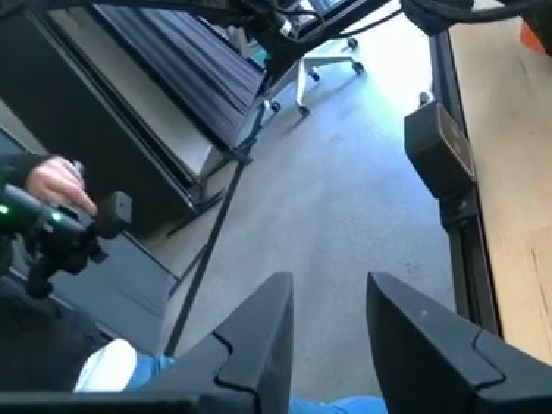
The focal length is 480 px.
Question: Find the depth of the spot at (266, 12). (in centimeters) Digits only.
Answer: 72.3

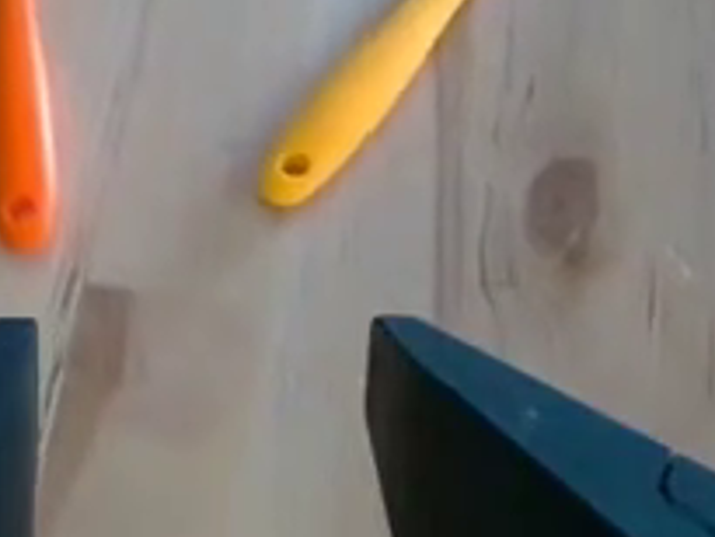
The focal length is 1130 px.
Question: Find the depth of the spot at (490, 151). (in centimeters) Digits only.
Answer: 29.5

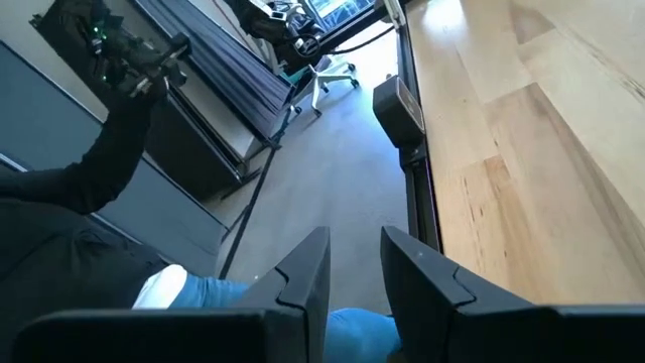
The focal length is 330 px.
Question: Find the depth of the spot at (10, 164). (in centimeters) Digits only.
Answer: 128.4

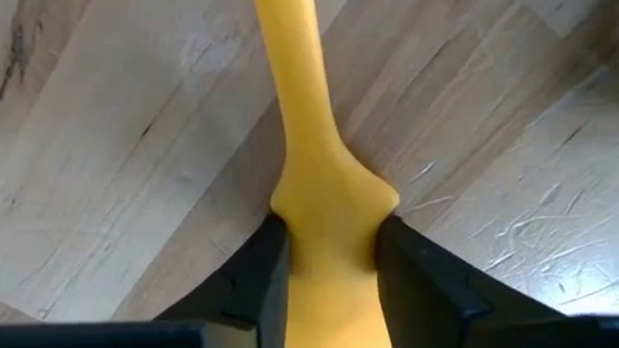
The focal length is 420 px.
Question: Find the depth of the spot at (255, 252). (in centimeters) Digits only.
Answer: 7.9

